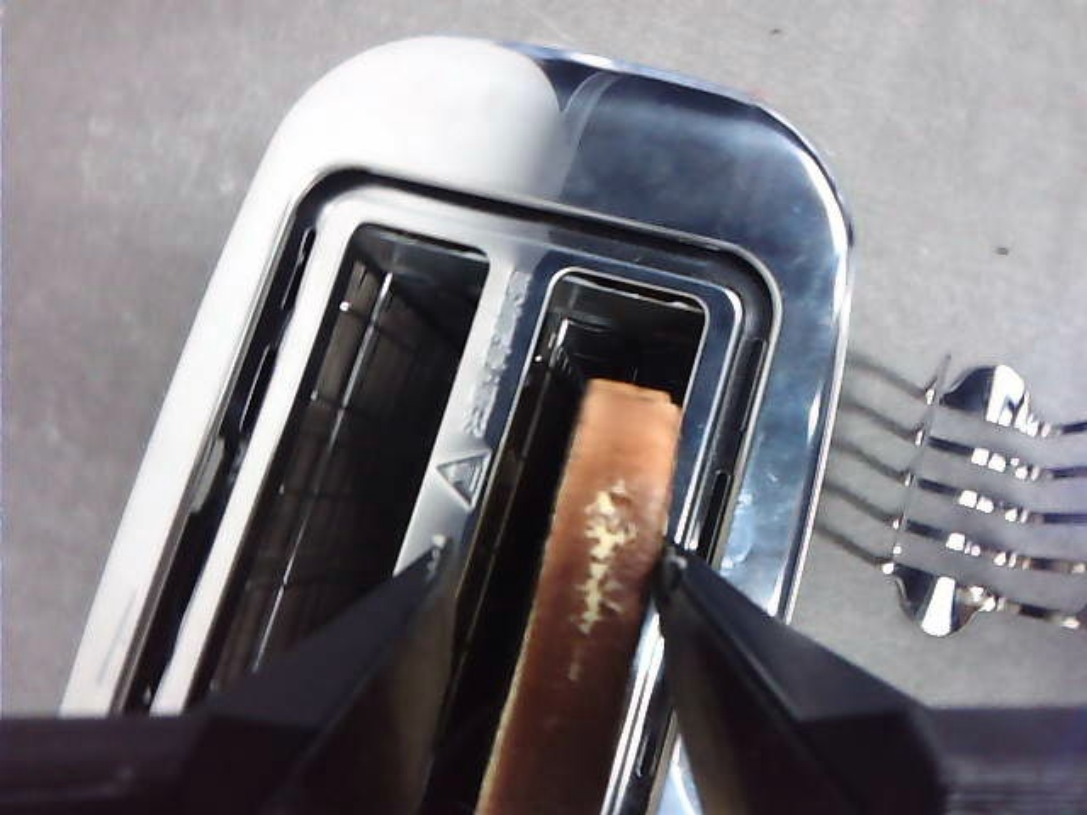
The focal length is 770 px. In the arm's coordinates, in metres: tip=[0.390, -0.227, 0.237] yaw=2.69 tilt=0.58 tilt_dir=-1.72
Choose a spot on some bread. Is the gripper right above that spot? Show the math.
Bread: at (595, 562)
Going straight down, the gripper lands at: (555, 564)
Gap right in the image ≈ 0.008 m
Gap up in the image ≈ 0.000 m
Image right, in the arm's axes = (cos(yaw), sin(yaw)) = (cos(2.69), sin(2.69)) = (-0.900, 0.436)
Image up, in the arm's axes = (-sin(yaw), cos(yaw)) = (-0.436, -0.900)
Move = gap right · image right + gap up · image up = 0.008 · (-0.900, 0.436) + 0.000 · (-0.436, -0.900) = (-0.007, 0.003) m
New position = tip + move = (0.390, -0.227) + (-0.007, 0.003) = (0.383, -0.224) m
Distance to move = √((-0.007)² + 0.003²) = 0.008 m
Lined up (within 0.02 m)? 0.008 < 0.02, so yes
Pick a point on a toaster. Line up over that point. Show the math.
Toaster: at (495, 119)
Going straight down, the gripper lands at: (555, 564)
Gap right in the image ≈ -0.022 m
Gap up in the image ≈ 0.108 m
Image right, in the arm's axes = (cos(yaw), sin(yaw)) = (cos(2.69), sin(2.69)) = (-0.900, 0.436)
Image up, in the arm's axes = (-sin(yaw), cos(yaw)) = (-0.436, -0.900)
Move = gap right · image right + gap up · image up = -0.022 · (-0.900, 0.436) + 0.108 · (-0.436, -0.900) = (-0.027, -0.107) m
New position = tip + move = (0.390, -0.227) + (-0.027, -0.107) = (0.363, -0.334) m
Distance to move = √((-0.027)² + (-0.107)²) = 0.110 m
Lined up before the move (within 0.02 m)? 0.110 ≥ 0.02, so no
